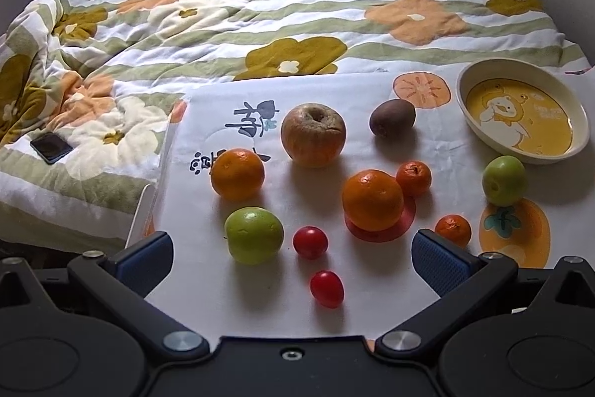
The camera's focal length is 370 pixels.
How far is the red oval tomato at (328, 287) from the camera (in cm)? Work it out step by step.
True span: about 2.8 cm
Endpoints: (316, 300), (339, 277)
Span in the image = sqrt((339 - 316)^2 + (300 - 277)^2) = 33 px
Depth = focal length * true span / span in the image = 370 * 2.8 / 33 = 31.4 cm
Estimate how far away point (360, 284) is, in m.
0.331
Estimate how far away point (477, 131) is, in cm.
41.0
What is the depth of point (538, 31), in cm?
86.2
